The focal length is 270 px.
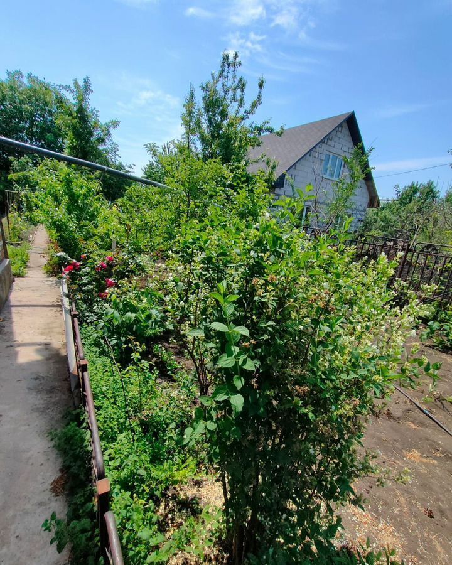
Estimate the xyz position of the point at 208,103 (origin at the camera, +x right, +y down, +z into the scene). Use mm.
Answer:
(-656, -6789, 10359)

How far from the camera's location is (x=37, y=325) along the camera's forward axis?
4.88 m

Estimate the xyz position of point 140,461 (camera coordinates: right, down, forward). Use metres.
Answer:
(-0.74, 1.55, 2.36)

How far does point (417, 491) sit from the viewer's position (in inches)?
113

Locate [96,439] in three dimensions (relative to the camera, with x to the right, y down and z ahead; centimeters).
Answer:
(-87, 106, 184)

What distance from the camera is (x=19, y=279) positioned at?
684 centimetres

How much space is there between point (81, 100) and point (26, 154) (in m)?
14.3

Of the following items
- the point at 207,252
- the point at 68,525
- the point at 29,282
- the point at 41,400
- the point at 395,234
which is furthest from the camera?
the point at 395,234

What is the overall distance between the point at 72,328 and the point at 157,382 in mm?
1442

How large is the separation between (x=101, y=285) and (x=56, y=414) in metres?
2.72

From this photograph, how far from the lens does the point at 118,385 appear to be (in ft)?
10.3

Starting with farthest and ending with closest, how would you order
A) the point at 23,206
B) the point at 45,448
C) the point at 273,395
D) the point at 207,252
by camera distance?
the point at 23,206 → the point at 45,448 → the point at 207,252 → the point at 273,395

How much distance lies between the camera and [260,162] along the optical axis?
51.7 feet

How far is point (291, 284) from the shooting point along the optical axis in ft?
4.30

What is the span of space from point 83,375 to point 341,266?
247cm

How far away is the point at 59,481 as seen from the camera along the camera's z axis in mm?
2236

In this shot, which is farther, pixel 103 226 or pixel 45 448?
pixel 103 226

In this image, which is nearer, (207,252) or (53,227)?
(207,252)

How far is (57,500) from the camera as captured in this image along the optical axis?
2.10 m

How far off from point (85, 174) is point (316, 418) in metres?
8.23

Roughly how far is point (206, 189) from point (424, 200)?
93.4 ft

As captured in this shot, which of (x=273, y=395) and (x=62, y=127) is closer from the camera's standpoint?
(x=273, y=395)

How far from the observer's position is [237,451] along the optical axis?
1.46 meters
